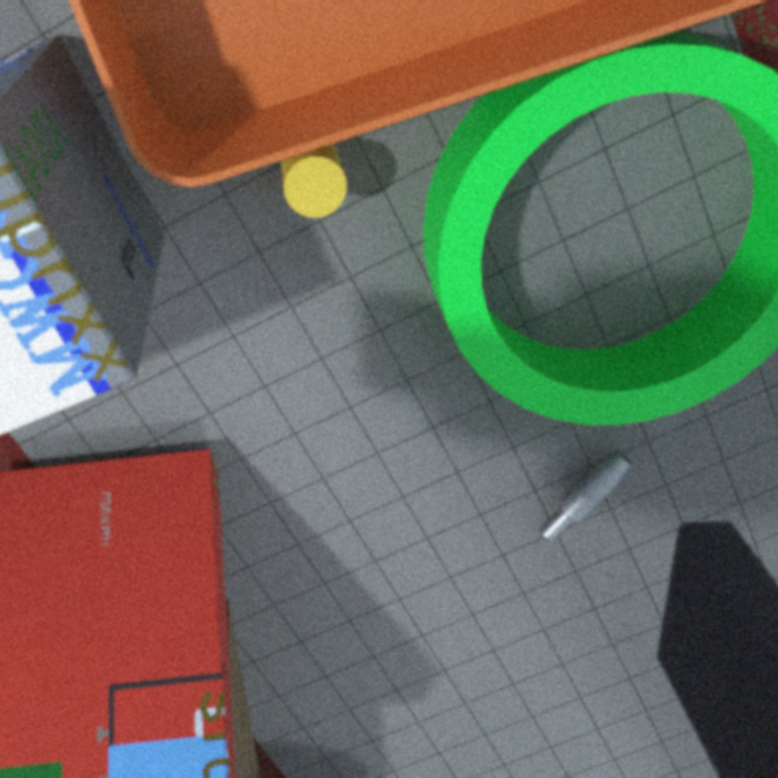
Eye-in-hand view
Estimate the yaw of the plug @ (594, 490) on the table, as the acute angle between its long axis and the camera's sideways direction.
52 deg
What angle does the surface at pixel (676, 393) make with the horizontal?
0 deg
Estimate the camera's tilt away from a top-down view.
30 deg
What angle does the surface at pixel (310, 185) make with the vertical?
90 deg
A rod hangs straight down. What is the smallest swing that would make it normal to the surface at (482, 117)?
90 deg
